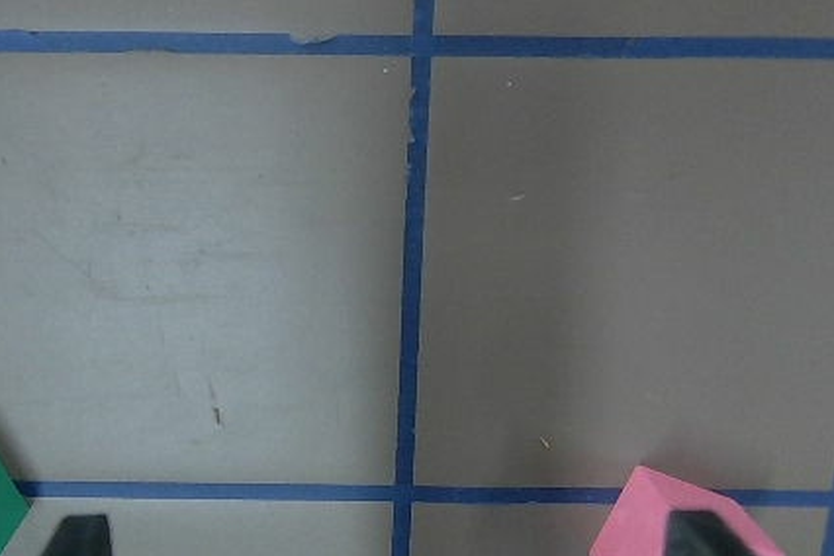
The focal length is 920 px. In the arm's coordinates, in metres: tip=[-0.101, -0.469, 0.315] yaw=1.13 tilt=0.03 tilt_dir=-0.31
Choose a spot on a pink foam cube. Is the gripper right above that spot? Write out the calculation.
Pink foam cube: pixel (629, 549)
Spot straight below the gripper: (354, 235)
Error right in the image: about 0.140 m
Error up in the image: about -0.158 m
Image right, in the arm's axes = (cos(yaw), sin(yaw)) = (cos(1.13), sin(1.13)) = (0.427, 0.904)
Image up, in the arm's axes = (-sin(yaw), cos(yaw)) = (-0.904, 0.427)
Move = error right * image right + error up * image up = 0.140 * (0.427, 0.904) + (-0.158) * (-0.904, 0.427) = (0.203, 0.059) m
Target = tip + move = (-0.101, -0.469) + (0.203, 0.059) = (0.102, -0.410) m
Length of the move = sqrt(0.203^2 + 0.059^2) = 0.211 m
Lined up (within 0.02 m)? 0.211 >= 0.02, so no
